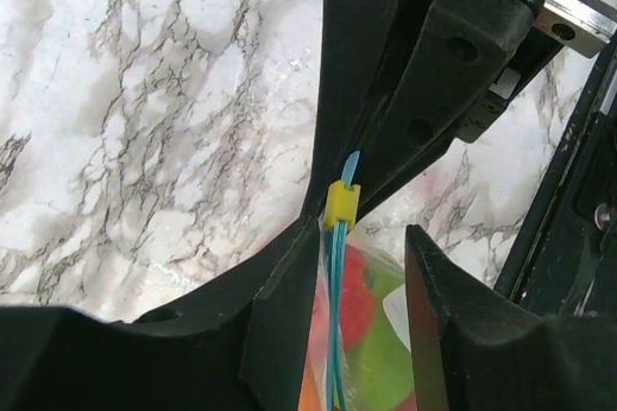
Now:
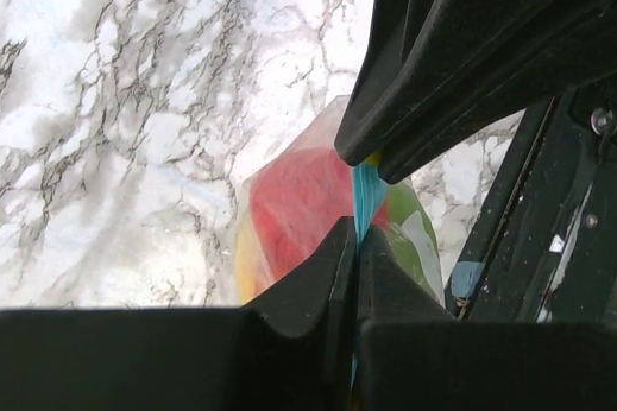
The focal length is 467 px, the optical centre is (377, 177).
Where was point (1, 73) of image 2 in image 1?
[3, 169]
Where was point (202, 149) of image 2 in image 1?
[207, 248]
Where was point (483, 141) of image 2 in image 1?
[488, 238]
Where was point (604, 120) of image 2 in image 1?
[607, 216]
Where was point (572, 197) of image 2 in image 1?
[574, 293]
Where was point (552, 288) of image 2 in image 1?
hidden
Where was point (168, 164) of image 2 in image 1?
[171, 265]
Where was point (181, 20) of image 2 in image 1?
[190, 114]
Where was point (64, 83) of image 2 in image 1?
[68, 180]
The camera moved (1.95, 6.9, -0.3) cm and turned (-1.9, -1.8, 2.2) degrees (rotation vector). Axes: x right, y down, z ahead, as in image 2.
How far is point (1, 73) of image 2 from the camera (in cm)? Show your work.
Same point in image 1: (3, 169)
Lens distortion: too large to triangulate
Estimated depth: about 33.1 cm
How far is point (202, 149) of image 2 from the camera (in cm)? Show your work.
Same point in image 1: (207, 248)
Lens distortion: small
Without the rotation = (207, 248) rotated by (1.9, 1.8, -2.2) degrees = (227, 238)
Parallax in y = 238 - 149 = 89 px
Pixels from centre = 238 - 177 = 61 px
Depth = (focal length * move down - pixels from centre * move ahead) / parallax = (467 * 6.9 - 61 * (-0.3)) / 89 = (3222.3 - (-18.3)) / 89 = 3240.6 / 89 = 36.4 cm
